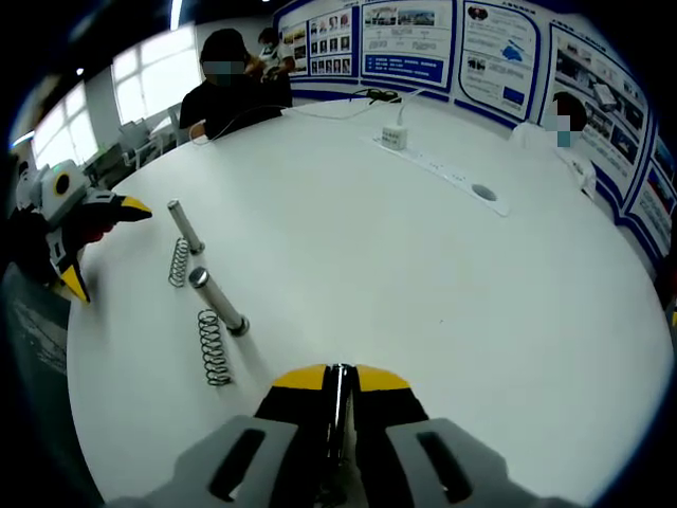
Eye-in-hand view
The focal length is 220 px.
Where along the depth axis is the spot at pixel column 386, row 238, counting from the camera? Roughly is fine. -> About 19 centimetres
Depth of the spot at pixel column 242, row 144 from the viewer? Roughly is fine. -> About 38 centimetres
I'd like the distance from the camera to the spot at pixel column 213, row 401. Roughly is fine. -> About 10 centimetres
